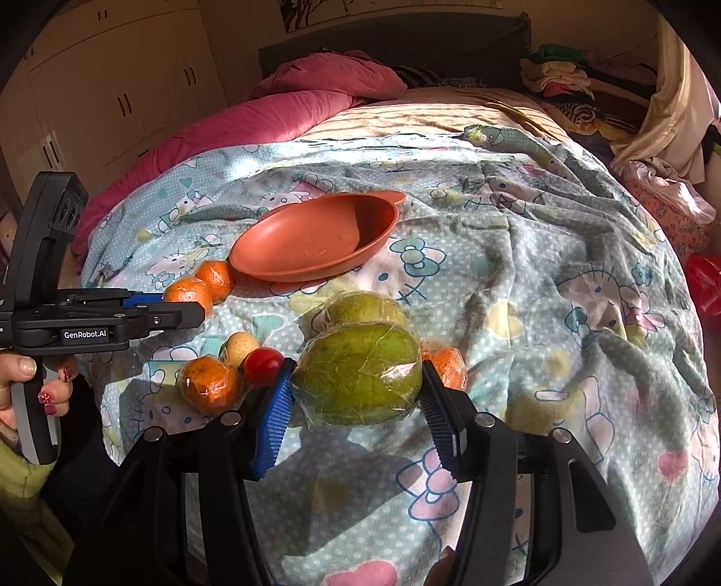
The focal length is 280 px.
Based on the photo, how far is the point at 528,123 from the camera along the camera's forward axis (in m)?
0.486

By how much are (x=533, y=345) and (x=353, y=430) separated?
0.122m

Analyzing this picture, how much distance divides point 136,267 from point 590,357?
546mm

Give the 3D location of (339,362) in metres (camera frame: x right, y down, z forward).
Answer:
(-0.006, 0.023, 0.097)

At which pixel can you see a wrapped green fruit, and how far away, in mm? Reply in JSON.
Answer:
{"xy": [358, 374], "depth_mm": 94}

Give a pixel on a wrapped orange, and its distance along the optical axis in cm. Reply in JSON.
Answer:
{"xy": [210, 383], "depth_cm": 15.3}

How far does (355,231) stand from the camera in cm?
26.1

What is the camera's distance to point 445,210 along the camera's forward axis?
25.1 cm

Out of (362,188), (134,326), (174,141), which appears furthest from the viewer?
(174,141)

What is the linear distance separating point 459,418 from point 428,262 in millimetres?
144

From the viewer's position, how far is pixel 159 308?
0.481ft

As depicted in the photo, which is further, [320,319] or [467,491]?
[320,319]

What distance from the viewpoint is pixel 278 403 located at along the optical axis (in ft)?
0.295

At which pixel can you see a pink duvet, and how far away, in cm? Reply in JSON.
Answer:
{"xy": [271, 117], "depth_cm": 58.3}

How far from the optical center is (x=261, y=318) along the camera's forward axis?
206mm

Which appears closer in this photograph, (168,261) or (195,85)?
(168,261)

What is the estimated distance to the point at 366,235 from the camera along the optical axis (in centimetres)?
24.9

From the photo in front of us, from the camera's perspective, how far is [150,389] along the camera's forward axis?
7.03 inches

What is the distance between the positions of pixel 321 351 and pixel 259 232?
0.212 metres

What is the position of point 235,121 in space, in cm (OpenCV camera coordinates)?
(-30.3, -43.9, 53.9)
